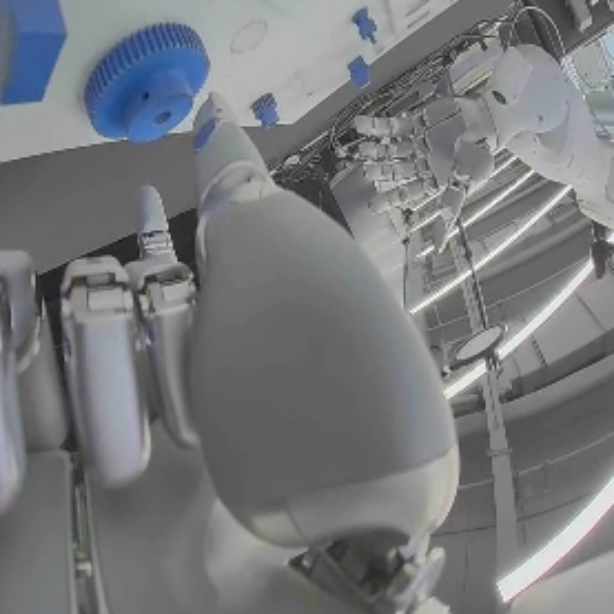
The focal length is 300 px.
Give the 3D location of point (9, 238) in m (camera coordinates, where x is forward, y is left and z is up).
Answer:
(0.152, 0.226, 0.031)

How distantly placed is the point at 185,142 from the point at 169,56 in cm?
15.7

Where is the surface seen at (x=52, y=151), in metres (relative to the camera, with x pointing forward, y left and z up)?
(0.111, 0.137, 0.063)

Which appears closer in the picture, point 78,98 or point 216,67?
point 78,98

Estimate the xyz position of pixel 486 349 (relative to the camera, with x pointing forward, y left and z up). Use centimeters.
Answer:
(79.8, -51.0, -11.3)

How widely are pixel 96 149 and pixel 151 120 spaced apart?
7.4 centimetres

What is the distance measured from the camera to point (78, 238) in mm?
275

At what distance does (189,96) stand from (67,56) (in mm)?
54

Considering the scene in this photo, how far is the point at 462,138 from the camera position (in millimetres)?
307

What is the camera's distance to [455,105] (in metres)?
0.310

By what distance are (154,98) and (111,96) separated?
1.8 centimetres

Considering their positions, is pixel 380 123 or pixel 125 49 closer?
pixel 125 49

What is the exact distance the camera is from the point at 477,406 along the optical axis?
3209 mm

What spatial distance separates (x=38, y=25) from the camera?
0.103 ft

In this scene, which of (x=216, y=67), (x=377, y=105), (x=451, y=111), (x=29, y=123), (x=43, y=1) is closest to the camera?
(x=43, y=1)

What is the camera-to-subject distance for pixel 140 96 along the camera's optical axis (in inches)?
3.64

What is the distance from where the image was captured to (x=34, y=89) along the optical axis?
4.2 cm

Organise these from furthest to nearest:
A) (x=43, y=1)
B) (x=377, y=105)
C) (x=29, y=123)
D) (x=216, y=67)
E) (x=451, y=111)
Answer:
(x=377, y=105), (x=451, y=111), (x=216, y=67), (x=29, y=123), (x=43, y=1)

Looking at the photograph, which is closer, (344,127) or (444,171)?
(444,171)

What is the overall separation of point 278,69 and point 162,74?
0.401 ft

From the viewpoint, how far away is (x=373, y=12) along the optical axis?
18.0 centimetres

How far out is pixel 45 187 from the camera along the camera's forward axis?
135mm

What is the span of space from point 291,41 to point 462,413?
12.387 ft
